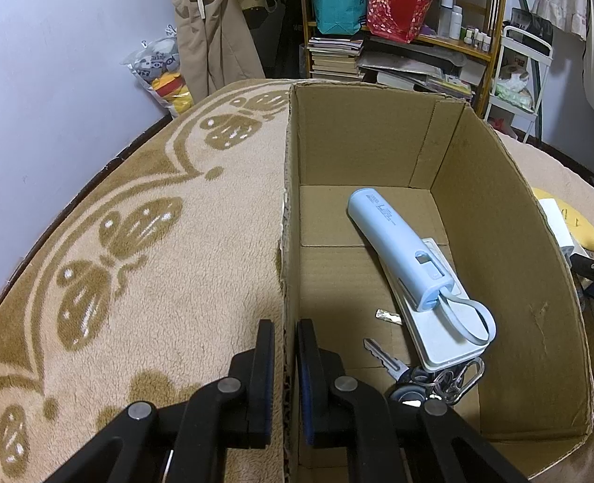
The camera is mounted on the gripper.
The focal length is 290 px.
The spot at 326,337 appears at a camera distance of 0.194 m.
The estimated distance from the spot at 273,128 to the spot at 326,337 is 0.283 m.
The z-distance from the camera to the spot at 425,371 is 0.155 m.
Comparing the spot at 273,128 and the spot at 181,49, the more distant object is the spot at 181,49.
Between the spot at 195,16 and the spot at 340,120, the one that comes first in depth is the spot at 340,120.
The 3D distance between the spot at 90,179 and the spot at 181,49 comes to 0.602 m.
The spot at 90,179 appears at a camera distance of 0.900 m.
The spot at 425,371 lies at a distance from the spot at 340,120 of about 0.188 m.
